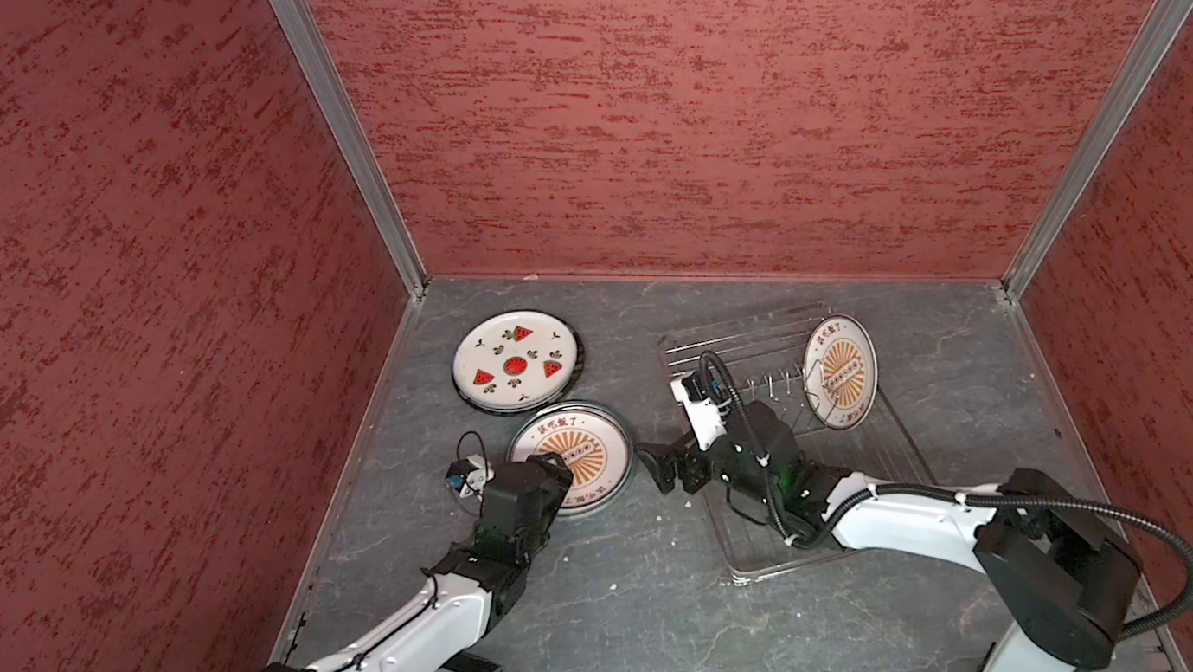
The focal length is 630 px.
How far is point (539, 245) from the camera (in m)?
1.223
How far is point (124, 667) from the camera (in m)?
0.623
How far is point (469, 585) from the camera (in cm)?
60.8
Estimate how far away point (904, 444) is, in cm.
91.2
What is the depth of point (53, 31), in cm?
55.3
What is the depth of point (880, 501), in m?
0.593
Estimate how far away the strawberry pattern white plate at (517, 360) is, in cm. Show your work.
Physical span ≈ 22.1 cm
Opposite edges: (452, 360), (582, 360)
Span in the image = 582 − 452 = 130 px
Distance from the camera = focal length × physical span ÷ span in the image = 630 × 22.1 ÷ 130 = 107.1 cm
